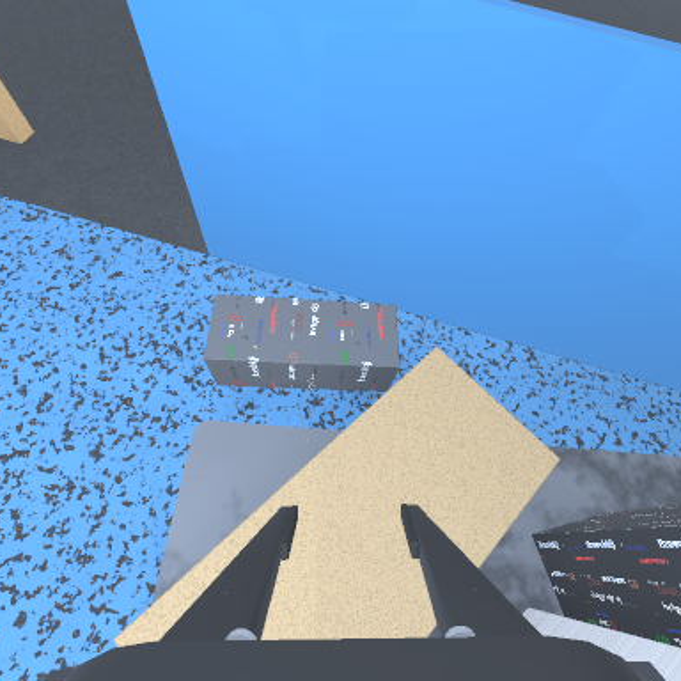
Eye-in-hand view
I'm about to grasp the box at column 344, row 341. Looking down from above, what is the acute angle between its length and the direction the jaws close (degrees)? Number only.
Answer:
1
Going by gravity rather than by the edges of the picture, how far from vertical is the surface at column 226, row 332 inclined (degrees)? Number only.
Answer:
90
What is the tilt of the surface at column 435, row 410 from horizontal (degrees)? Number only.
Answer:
0
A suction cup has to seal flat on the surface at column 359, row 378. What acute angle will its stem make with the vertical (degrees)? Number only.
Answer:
90
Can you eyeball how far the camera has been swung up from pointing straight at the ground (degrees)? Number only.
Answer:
28
